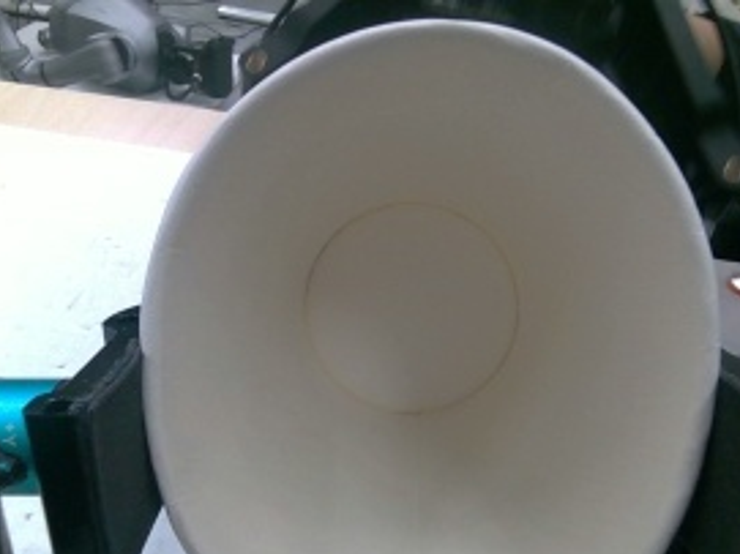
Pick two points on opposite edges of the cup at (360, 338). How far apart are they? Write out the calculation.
Actual span ≈ 7.6 cm
Endpoints: (143, 338), (716, 338)
Span in the image = 716 − 143 = 573 px
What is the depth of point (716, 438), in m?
0.08
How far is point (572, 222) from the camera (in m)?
0.09
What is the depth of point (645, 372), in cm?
8.5
